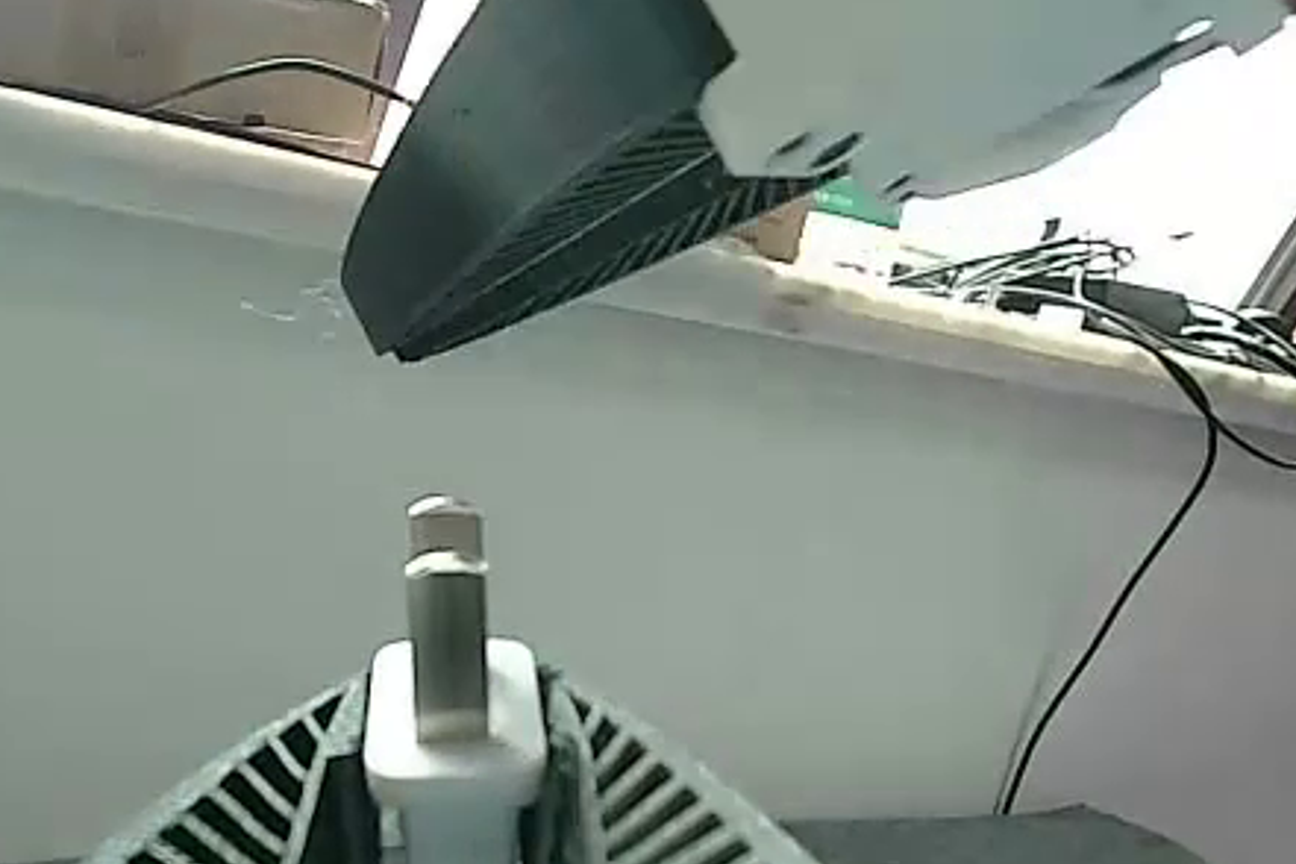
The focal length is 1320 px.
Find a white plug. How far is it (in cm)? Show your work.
Pixel: (454, 715)
Endpoints: (374, 792), (536, 792)
Size in pixels = 536 − 374 = 162 px
True size ≈ 1.4 cm
Depth = focal length × true size ÷ size in pixels = 1320 × 1.4 ÷ 162 = 11.4 cm
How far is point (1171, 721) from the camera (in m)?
0.789
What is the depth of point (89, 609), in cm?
46.9
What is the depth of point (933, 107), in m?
0.136
